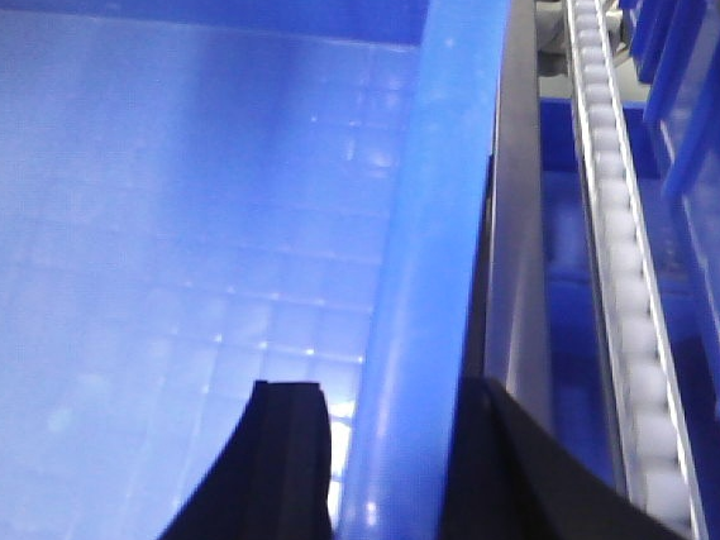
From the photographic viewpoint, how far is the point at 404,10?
0.289 meters

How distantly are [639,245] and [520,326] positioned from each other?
182mm

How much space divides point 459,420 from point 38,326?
23.1 cm

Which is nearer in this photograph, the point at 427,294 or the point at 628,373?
the point at 427,294

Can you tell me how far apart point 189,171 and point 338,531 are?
230 mm

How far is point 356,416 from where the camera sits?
0.096m

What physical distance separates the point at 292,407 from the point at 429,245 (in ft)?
0.118

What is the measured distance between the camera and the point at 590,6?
2.244ft

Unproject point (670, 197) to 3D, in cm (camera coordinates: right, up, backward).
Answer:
(22.6, 5.3, -45.7)

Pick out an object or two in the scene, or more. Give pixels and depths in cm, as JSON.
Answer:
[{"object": "white roller track", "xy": [610, 195], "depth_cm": 50.3}]

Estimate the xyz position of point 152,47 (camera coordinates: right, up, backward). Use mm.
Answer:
(-105, 113, -319)

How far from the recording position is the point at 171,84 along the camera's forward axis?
308mm

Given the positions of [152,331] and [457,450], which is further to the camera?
[152,331]

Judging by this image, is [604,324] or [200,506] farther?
[604,324]

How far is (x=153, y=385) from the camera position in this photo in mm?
255

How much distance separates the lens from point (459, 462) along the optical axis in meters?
0.091

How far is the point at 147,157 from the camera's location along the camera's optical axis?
297mm

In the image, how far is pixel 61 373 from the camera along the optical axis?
0.263m
